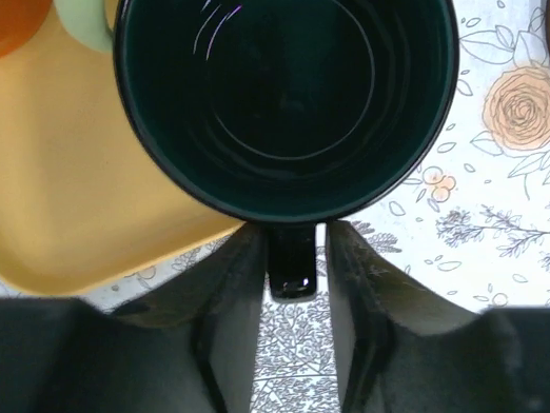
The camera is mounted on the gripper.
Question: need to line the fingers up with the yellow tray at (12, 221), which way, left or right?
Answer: Left

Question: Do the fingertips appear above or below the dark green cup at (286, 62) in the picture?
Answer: Below

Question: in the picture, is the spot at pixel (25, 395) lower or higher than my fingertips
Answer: Lower

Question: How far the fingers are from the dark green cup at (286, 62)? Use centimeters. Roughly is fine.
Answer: 5 cm

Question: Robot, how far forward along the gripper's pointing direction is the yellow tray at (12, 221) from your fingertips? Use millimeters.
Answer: 35 mm

